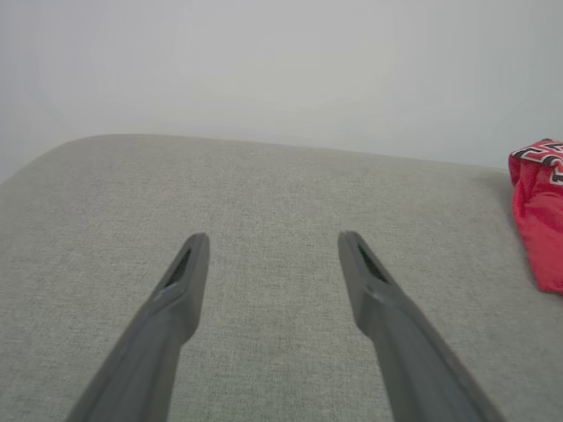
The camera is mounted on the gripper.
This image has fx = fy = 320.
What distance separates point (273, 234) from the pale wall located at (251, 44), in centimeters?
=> Straight line: 35.0 cm.
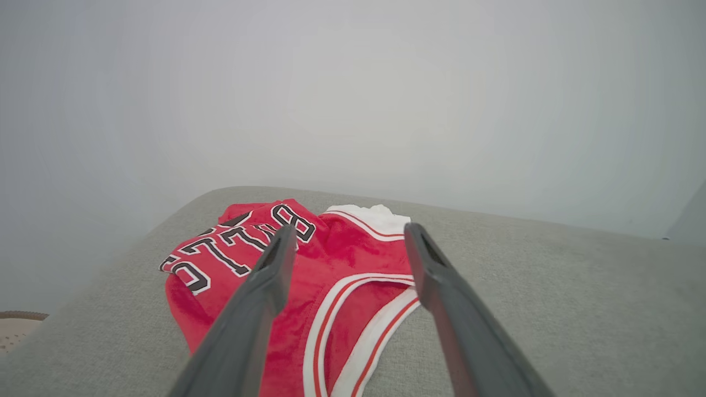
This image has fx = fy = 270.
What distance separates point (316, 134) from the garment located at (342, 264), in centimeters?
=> Straight line: 36.5 cm.
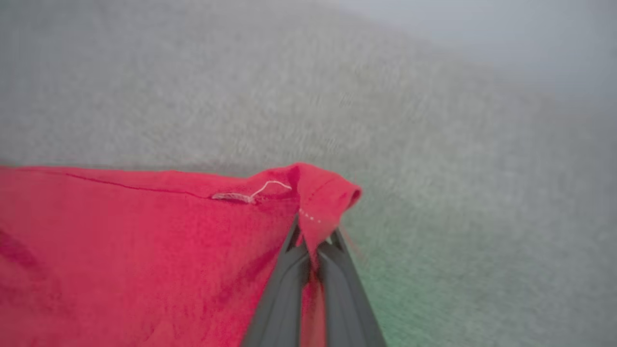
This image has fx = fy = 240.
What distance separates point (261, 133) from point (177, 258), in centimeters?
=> Straight line: 9.0 cm.
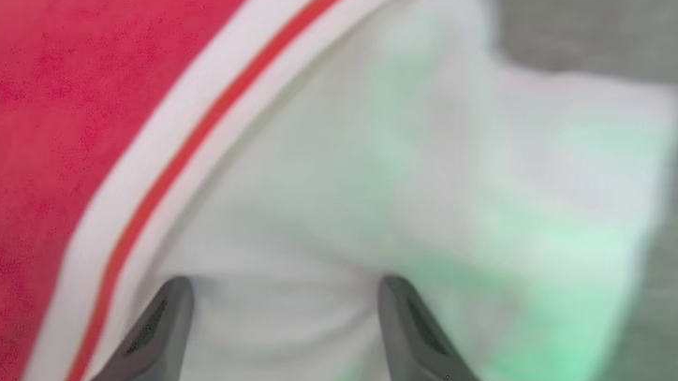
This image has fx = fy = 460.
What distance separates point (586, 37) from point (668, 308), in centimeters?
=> Straight line: 6.3 cm.
